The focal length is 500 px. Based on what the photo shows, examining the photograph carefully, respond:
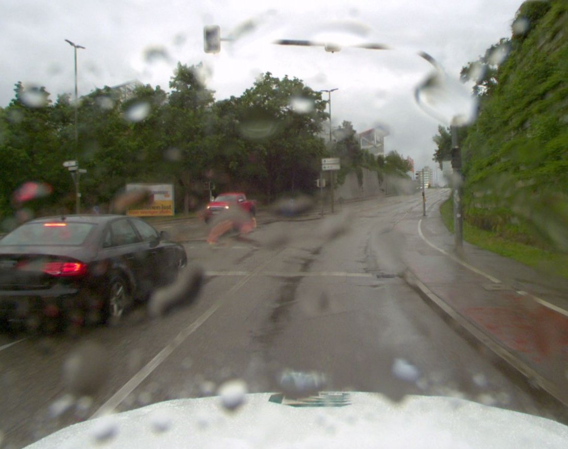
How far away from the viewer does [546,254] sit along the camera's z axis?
1187 centimetres

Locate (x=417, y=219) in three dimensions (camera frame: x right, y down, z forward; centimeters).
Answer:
(866, -35, 3196)

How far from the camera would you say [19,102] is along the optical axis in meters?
39.2

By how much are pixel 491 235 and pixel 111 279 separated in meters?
14.8

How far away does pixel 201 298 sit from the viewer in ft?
27.0

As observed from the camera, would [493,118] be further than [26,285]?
Yes

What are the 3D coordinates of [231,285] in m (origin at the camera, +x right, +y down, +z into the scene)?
(-0.98, 1.12, 9.47)

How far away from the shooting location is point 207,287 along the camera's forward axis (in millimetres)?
9555

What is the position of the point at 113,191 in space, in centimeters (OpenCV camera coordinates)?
(-1329, -262, 3963)

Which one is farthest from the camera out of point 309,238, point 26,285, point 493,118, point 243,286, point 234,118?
point 234,118

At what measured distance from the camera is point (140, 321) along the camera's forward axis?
6.63 m

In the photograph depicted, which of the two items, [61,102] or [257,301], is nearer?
[257,301]

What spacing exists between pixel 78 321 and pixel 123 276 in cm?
64

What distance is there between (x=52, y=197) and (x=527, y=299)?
42.8 m

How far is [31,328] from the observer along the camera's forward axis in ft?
18.0

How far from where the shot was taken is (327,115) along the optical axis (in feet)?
177

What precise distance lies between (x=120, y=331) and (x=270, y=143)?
50744 millimetres

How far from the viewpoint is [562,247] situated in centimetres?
1173

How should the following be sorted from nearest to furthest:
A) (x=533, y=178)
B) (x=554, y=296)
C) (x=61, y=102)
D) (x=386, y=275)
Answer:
(x=554, y=296)
(x=386, y=275)
(x=533, y=178)
(x=61, y=102)

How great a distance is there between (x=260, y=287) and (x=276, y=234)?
14.1 m

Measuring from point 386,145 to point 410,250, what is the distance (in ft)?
89.4

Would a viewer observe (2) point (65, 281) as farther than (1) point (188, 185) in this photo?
No

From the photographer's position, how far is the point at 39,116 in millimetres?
38521
